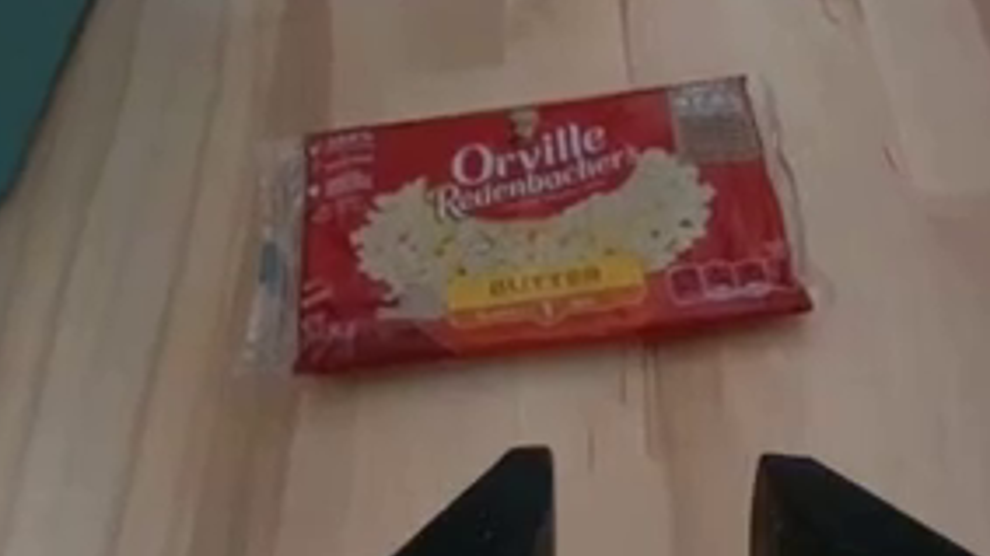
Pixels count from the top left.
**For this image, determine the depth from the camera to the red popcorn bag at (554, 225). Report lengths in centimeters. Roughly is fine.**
37

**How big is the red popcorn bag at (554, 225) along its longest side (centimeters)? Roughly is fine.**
17

